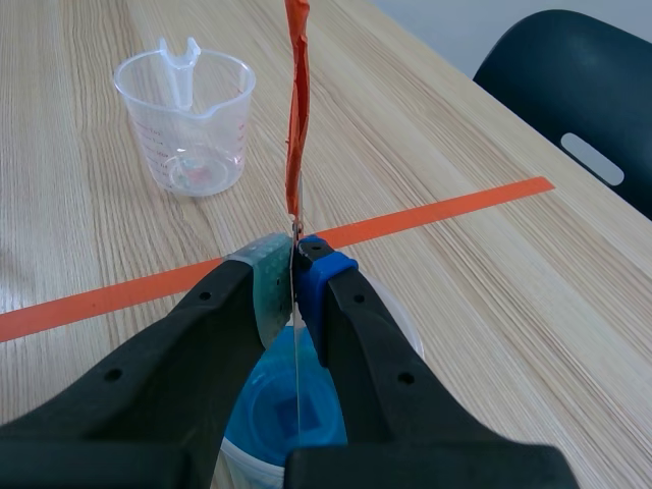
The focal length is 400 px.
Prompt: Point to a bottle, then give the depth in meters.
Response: Not in the image.

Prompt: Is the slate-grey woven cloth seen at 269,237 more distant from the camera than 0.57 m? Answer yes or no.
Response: Not in view.

Prompt: Estimate the camera's range to the cup seen at 188,116. In meters, please. No need to be exact.
Response: 0.26

